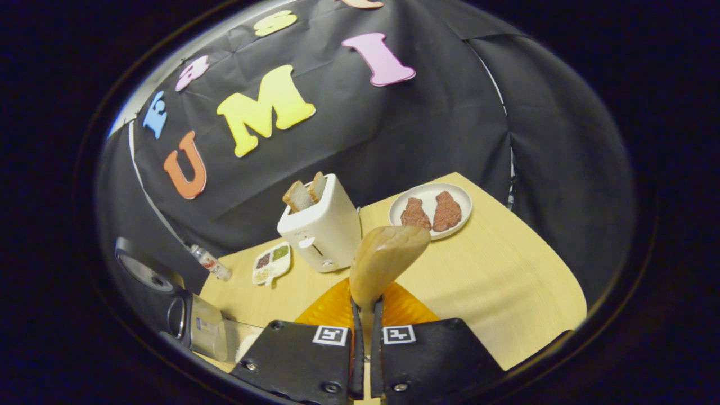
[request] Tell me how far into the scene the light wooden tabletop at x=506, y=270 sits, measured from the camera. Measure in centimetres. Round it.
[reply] 21
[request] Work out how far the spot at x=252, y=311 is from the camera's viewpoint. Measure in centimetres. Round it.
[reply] 33
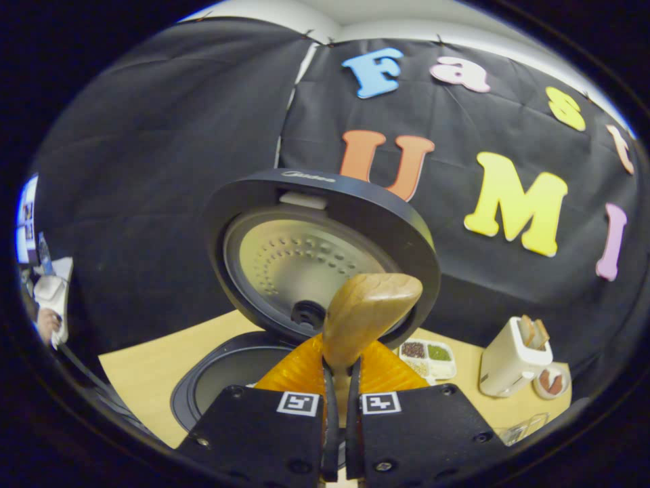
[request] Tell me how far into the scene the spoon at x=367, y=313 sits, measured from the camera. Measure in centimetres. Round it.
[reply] 8
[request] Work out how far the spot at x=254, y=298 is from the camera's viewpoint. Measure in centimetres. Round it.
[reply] 22
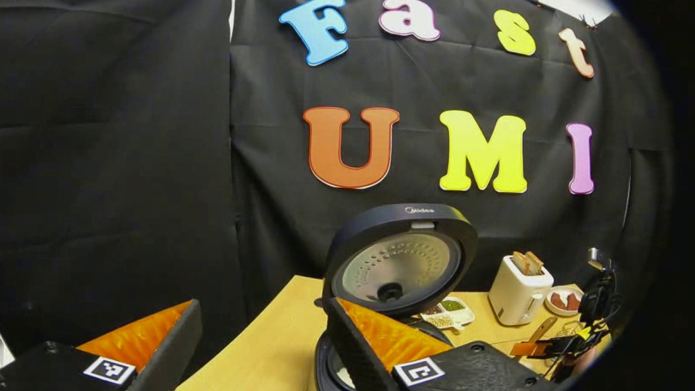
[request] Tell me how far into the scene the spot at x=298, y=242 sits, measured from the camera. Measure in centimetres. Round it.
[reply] 92
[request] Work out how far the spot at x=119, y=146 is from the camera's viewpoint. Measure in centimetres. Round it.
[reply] 50
